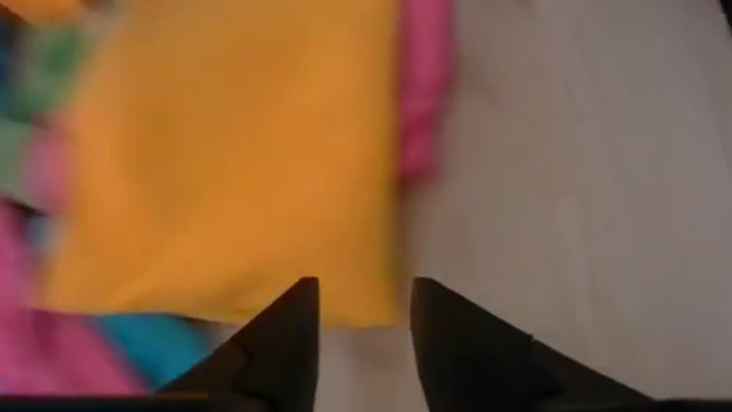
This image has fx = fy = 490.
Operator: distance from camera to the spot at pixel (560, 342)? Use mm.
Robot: Approximately 176 millimeters.
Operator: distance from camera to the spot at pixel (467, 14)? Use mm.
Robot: Approximately 226 millimeters.
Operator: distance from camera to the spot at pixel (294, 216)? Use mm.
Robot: Approximately 193 millimeters.
